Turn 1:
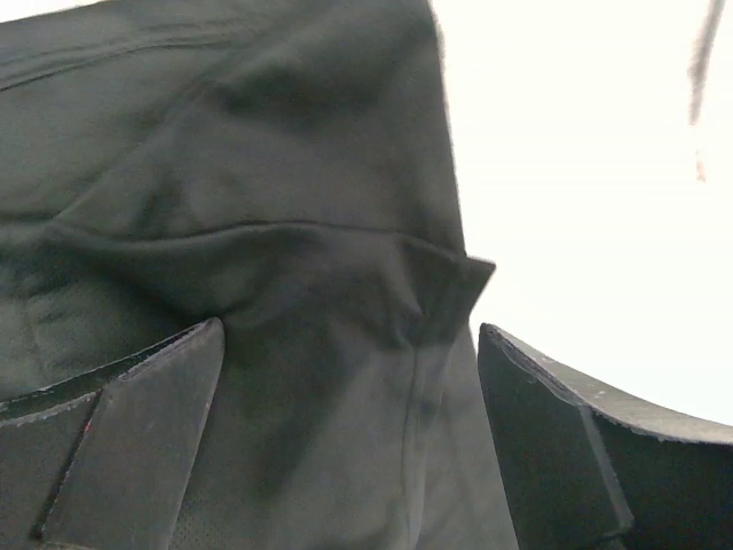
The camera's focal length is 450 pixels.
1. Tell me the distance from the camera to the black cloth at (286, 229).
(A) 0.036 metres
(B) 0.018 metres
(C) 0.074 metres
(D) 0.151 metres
(D) 0.151 metres
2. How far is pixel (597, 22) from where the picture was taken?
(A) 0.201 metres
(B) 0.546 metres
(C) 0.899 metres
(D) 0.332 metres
(A) 0.201 metres
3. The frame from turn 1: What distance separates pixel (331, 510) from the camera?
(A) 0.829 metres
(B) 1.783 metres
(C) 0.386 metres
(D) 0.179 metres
(D) 0.179 metres
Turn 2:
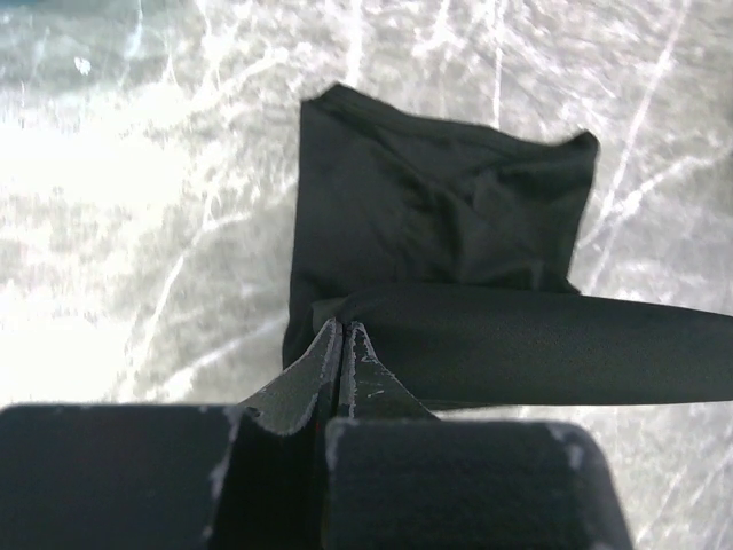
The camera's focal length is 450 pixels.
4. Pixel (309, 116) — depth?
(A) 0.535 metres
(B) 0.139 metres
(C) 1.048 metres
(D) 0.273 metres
(D) 0.273 metres
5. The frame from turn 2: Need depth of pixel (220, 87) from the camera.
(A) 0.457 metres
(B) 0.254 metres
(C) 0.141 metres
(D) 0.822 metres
(B) 0.254 metres
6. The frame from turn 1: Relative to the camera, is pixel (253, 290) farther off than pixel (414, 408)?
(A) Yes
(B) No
(B) No
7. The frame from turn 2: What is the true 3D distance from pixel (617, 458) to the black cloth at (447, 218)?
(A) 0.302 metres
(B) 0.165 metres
(A) 0.302 metres
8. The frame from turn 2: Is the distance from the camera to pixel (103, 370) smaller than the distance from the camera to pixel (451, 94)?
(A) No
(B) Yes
(B) Yes
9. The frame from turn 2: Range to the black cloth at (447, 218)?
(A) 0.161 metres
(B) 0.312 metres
(B) 0.312 metres
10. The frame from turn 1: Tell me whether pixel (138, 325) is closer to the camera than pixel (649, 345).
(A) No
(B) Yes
(B) Yes
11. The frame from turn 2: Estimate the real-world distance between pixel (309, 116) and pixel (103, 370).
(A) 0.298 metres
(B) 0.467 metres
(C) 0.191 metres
(C) 0.191 metres
